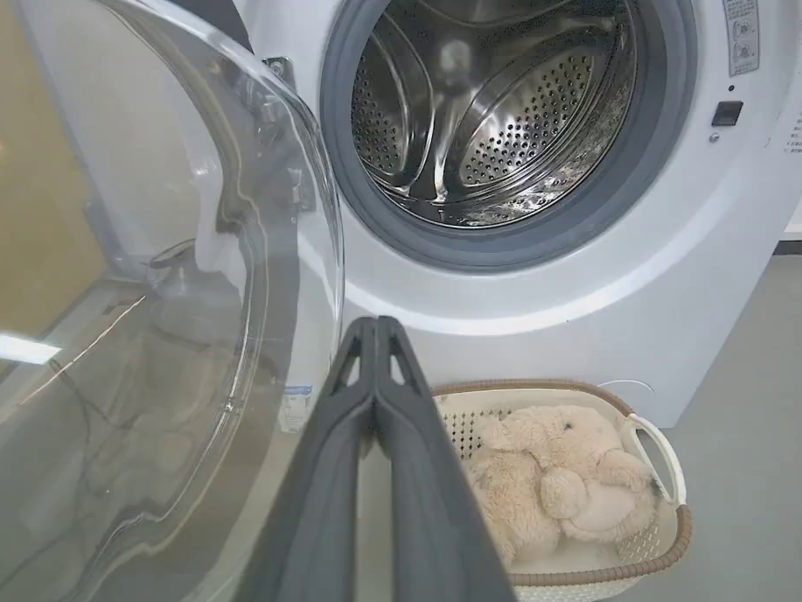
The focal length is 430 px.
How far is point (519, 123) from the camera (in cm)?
75.7
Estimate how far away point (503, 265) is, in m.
0.50
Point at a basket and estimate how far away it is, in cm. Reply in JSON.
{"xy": [581, 583], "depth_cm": 39.1}
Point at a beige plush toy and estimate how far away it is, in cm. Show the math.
Pixel: (557, 479)
Edge pixels: (546, 407), (575, 538)
Span in the image = √((575 - 546)² + (538 - 407)²) = 134 px
Actual span ≈ 15.0 cm
Depth = focal length × actual span / span in the image = 430 × 15.0 / 134 = 48.1 cm
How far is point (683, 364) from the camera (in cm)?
56.1
